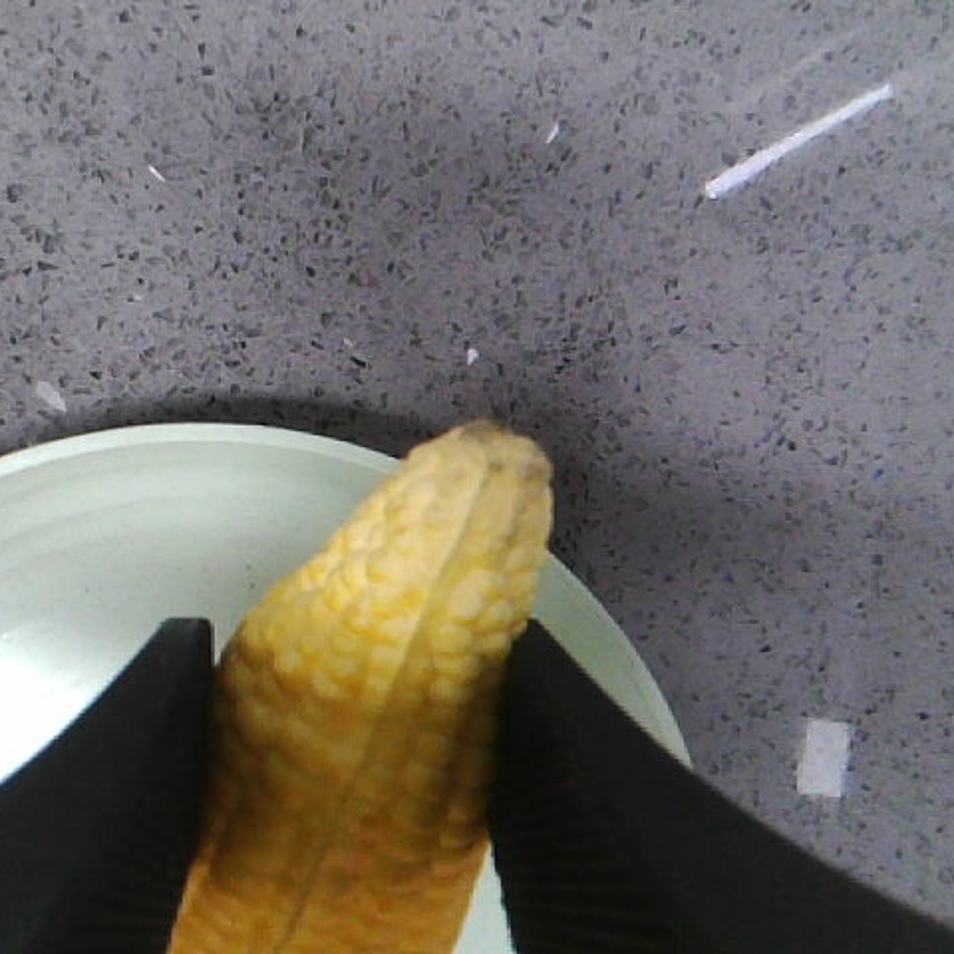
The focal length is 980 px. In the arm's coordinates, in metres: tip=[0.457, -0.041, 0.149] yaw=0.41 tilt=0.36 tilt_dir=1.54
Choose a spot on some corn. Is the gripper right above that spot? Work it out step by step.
Corn: pixel (344, 839)
Spot straight below the gripper: (358, 690)
Error right in the picture ≈ -0.004 m
Error up in the picture ≈ -0.011 m
Picture right, in the arm's axes = (cos(yaw), sin(yaw)) = (cos(0.41), sin(0.41)) = (0.917, 0.399)
Picture up, in the arm's axes = (-sin(yaw), cos(yaw)) = (-0.399, 0.917)
Move = error right * picture right + error up * picture up = -0.004 * (0.917, 0.399) + (-0.011) * (-0.399, 0.917) = (0.001, -0.012) m
New position = tip + move = (0.457, -0.041) + (0.001, -0.012) = (0.458, -0.053) m
Length of the move = sqrt(0.001^2 + (-0.012)^2) = 0.012 m
Lined up (within 0.02 m)? 0.012 < 0.02, so yes
